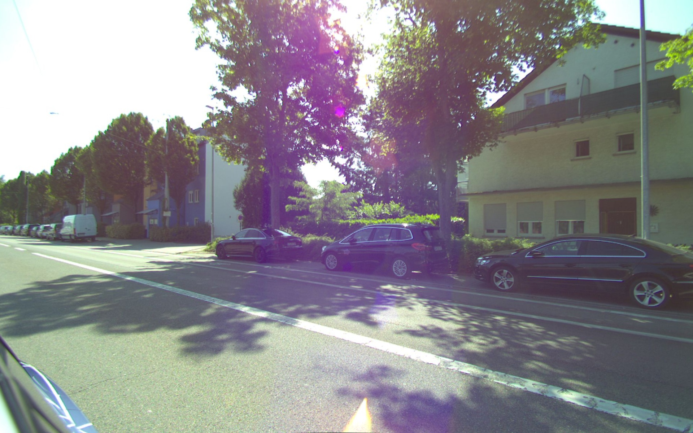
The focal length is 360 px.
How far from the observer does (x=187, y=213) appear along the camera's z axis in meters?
36.7

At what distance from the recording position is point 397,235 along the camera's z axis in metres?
10.8

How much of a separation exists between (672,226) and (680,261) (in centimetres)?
964

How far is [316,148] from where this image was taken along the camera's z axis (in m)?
19.7

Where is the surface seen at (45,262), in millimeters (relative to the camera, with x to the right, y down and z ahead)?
(-11653, 1816, 14199)

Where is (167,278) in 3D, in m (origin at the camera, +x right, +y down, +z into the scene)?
(-4.78, 1.68, 9.92)

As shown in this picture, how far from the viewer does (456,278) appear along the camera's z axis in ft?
35.3

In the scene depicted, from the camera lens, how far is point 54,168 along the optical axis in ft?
168

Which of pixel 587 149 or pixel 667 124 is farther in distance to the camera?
pixel 587 149

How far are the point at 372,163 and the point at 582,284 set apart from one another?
98.6 ft

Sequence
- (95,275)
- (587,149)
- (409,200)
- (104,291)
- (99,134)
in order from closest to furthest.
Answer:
1. (104,291)
2. (95,275)
3. (587,149)
4. (409,200)
5. (99,134)

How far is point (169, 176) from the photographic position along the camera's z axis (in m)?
31.3

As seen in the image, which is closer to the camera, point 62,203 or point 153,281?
point 153,281

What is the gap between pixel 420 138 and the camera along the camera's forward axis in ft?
40.1

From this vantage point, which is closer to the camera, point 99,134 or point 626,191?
point 626,191

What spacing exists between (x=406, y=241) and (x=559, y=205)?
10502 millimetres

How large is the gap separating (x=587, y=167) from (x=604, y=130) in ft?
5.44

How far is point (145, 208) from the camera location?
44180 mm

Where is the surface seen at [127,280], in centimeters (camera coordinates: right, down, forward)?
(-544, 163, 916)

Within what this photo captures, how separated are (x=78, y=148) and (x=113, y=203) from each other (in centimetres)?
1059

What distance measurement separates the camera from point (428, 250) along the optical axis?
1032 centimetres

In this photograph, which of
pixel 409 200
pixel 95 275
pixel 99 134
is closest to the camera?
pixel 95 275

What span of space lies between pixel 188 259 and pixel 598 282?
1636 centimetres
